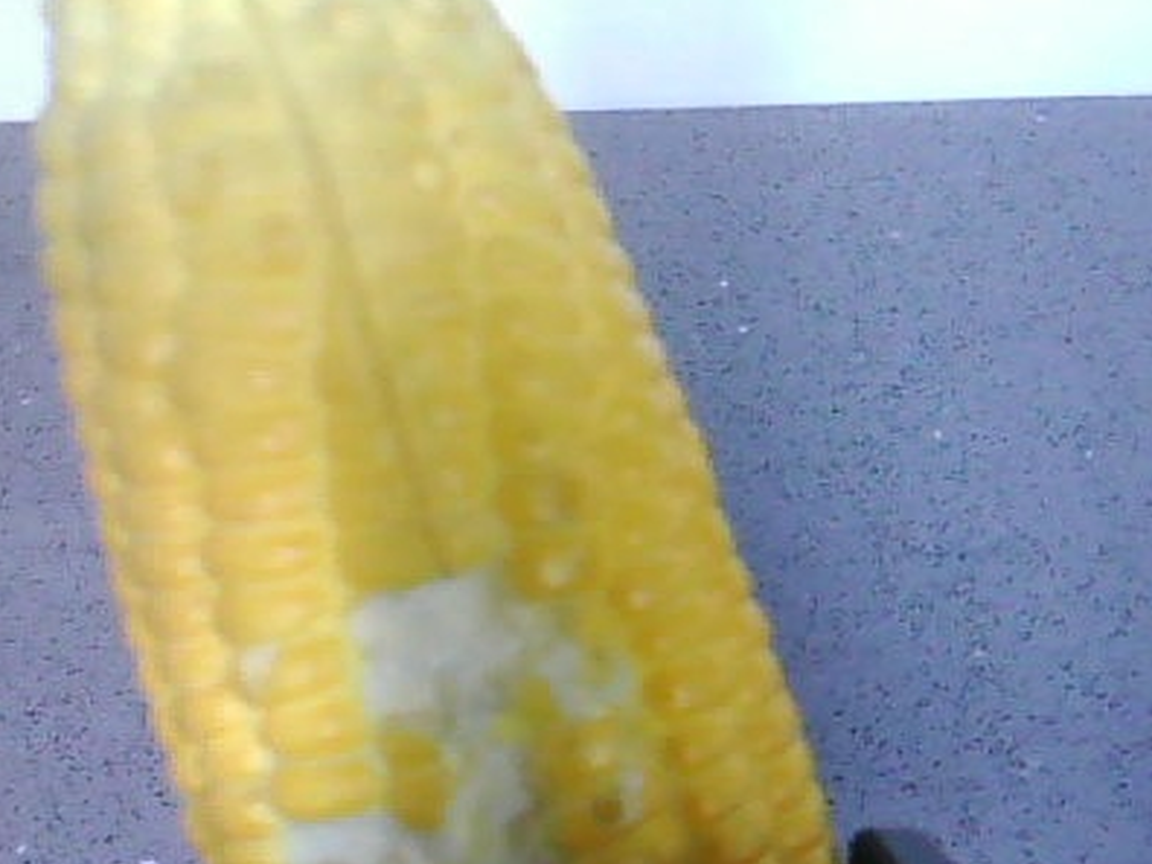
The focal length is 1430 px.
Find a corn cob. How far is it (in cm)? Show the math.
Pixel: (469, 702)
Opposite edges: (157, 727), (738, 557)
Size in the image = √((738 - 157)² + (727 - 557)²) = 605 px
True size ≈ 4.2 cm
Distance from the camera = focal length × true size / size in the image = 1430 × 4.2 / 605 = 9.9 cm
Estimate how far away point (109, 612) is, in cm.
47.5
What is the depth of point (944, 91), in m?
0.552
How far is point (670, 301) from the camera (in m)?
0.519
